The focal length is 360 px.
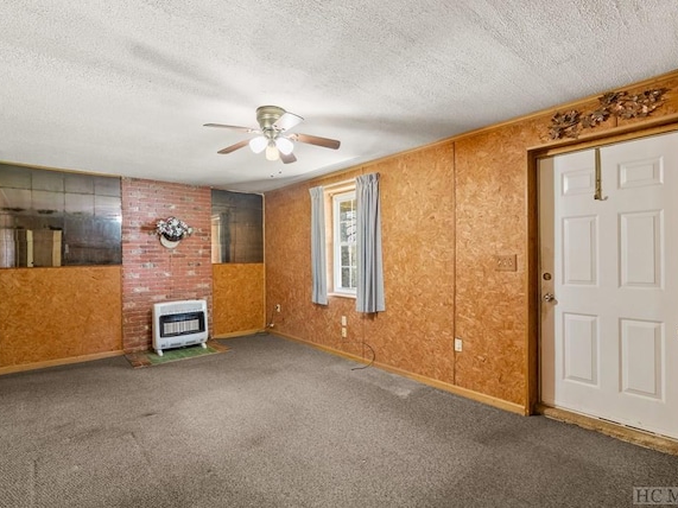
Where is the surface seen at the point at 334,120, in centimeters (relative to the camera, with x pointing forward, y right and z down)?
(296, -4, -109)

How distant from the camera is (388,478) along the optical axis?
2138 mm

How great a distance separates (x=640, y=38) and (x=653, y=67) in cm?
44

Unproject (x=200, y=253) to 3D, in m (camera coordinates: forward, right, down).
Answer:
(5.61, -2.16, -0.01)

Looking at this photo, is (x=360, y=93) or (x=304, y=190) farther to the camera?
(x=304, y=190)

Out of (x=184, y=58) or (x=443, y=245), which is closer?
(x=184, y=58)

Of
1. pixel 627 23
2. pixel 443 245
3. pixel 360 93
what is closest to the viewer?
pixel 627 23

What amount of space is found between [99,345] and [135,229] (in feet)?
5.29

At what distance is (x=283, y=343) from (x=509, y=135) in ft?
13.1

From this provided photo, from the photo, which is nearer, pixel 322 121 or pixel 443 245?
pixel 322 121

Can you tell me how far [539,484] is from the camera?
2.10m

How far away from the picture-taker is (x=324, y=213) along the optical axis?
4.99 meters

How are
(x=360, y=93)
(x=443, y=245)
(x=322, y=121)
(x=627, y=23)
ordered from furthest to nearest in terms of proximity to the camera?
1. (x=443, y=245)
2. (x=322, y=121)
3. (x=360, y=93)
4. (x=627, y=23)

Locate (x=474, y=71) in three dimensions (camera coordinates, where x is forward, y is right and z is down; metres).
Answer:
(2.21, 0.81, -1.10)

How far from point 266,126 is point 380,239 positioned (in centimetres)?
197

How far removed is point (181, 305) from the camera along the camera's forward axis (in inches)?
199

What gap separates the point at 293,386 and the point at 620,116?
3468 millimetres

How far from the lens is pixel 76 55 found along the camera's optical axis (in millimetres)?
1926

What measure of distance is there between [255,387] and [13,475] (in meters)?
1.85

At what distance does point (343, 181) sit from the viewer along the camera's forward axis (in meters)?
4.74

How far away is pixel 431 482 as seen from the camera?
211 centimetres

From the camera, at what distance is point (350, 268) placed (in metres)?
4.97

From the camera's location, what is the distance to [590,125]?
8.74ft
